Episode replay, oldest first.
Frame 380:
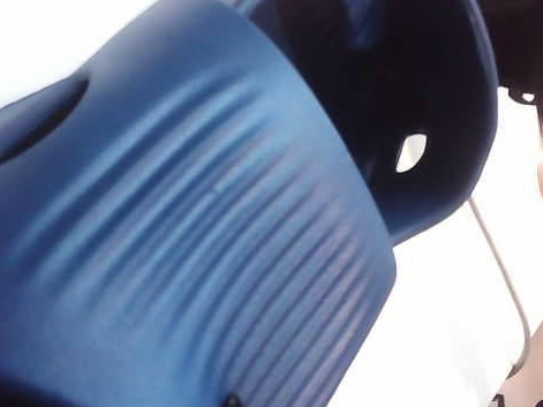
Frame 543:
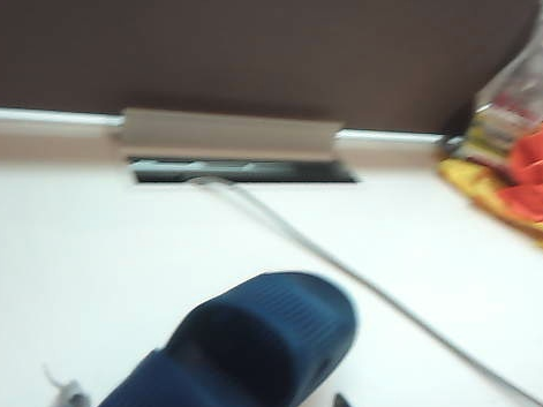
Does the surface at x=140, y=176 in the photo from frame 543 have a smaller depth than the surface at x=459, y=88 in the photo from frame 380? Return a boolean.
false
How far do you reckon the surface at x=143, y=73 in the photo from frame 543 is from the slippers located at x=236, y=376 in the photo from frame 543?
46.3 cm
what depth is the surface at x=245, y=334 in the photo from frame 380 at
10.4 cm
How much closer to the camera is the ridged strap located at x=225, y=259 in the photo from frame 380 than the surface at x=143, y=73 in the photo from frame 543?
60.1 cm
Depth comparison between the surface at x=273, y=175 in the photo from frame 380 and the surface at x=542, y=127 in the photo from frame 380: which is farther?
the surface at x=542, y=127 in the photo from frame 380
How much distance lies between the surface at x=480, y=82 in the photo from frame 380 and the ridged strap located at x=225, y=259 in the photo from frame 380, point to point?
16.6 cm
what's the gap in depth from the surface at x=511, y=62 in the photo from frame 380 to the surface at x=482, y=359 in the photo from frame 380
20.2 cm
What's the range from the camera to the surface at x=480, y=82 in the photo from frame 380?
22.2 cm
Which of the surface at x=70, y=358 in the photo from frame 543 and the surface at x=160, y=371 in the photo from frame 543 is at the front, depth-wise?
the surface at x=160, y=371 in the photo from frame 543
